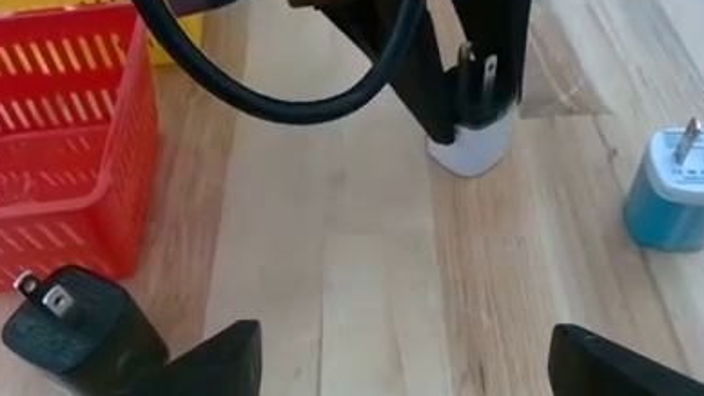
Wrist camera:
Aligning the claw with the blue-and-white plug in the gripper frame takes 0.10 meters to the right and 0.01 meters up.
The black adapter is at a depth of 0.17 meters.
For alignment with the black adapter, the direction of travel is left.
